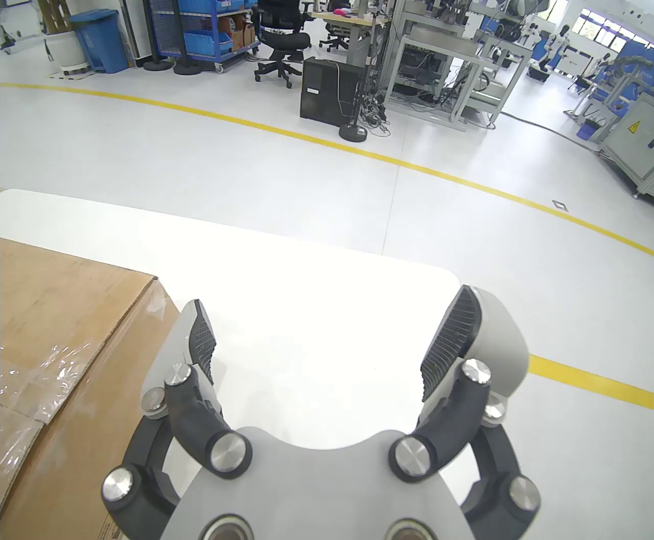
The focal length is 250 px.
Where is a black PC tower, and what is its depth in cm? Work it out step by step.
Location: (328, 81)
Edges: (302, 85), (354, 97)
Size in pixels = sqrt((354 - 302)^2 + (97 - 85)^2) = 53 px
Physical size ≈ 47.3 cm
Distance from the camera = focal length * physical size / size in pixels = 250 * 47.3 / 53 = 223.1 cm
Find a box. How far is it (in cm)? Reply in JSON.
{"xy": [85, 329], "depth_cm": 17.0}
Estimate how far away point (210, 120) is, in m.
2.02
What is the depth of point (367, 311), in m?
0.39
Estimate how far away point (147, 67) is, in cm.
259.7
